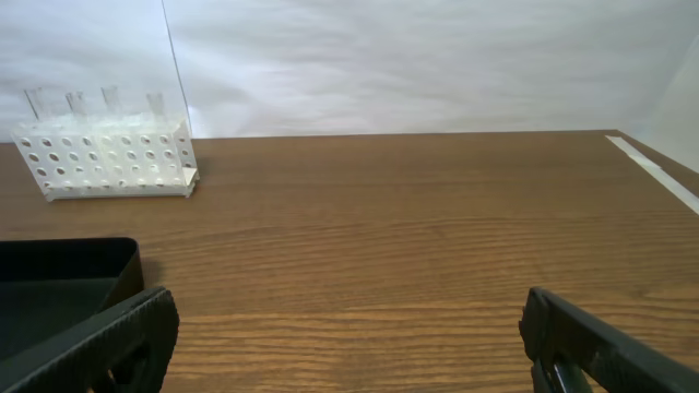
Input: Which of the white wall near x=438, y=66 and the rack near x=106, y=161 is at the greater distance from the camera? Use a full sentence.
Output: Between the white wall near x=438, y=66 and the rack near x=106, y=161, the object deeper in the scene is the white wall.
Input: Guess how far the tray near x=66, y=286 is from the lens. Use a full sentence.
Output: Looking through the camera, the tray near x=66, y=286 is about 322 mm away.
Input: how far away is the pale strip near x=655, y=174 from the camera in this shot
Use a full sentence.
Output: From the lens, the pale strip near x=655, y=174 is about 526 mm away.
Input: Can you tell how far pixel x=76, y=352 is from the camera? Use a full sentence.
Output: The z-distance from the camera to pixel x=76, y=352 is 65 mm.
